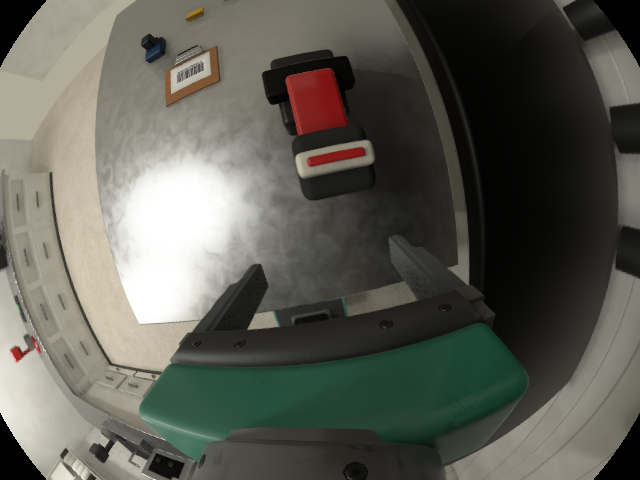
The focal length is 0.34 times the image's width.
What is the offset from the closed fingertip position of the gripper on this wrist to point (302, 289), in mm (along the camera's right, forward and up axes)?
(-56, 445, -125)

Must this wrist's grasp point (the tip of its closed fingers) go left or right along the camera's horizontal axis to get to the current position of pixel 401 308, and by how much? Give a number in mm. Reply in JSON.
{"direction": "right", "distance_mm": 22}

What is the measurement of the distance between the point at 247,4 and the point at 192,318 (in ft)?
3.815

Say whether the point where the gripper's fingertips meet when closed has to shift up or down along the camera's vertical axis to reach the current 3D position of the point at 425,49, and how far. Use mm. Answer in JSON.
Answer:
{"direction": "up", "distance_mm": 212}

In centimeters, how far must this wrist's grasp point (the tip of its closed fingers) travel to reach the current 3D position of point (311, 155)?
19.5

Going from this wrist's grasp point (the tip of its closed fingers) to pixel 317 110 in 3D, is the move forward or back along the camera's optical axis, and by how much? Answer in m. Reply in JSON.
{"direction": "forward", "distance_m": 0.182}

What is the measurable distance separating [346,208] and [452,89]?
0.450m

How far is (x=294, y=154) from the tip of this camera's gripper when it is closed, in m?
0.234

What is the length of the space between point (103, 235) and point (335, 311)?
2370 millimetres

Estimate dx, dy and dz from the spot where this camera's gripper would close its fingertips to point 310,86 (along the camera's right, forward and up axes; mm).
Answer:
(-24, 171, 319)

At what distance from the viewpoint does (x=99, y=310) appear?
164.5 centimetres

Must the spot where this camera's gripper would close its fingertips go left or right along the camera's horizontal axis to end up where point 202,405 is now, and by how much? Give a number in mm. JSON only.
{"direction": "left", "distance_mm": 37}

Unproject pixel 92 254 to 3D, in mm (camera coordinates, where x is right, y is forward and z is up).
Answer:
(-2549, 1500, -162)

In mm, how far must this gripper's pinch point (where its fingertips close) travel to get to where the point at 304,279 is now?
451

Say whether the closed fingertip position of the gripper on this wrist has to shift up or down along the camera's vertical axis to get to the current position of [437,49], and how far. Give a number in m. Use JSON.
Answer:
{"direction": "up", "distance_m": 0.200}

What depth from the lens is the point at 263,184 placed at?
56.8 centimetres

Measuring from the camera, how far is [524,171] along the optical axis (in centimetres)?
15.0

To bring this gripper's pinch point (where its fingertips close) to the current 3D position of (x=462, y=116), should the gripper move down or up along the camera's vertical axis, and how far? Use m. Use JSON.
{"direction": "up", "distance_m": 0.130}

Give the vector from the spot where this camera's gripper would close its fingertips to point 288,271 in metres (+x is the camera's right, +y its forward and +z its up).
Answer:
(-0.095, 0.433, -0.070)

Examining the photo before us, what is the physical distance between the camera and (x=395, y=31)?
46.2 centimetres
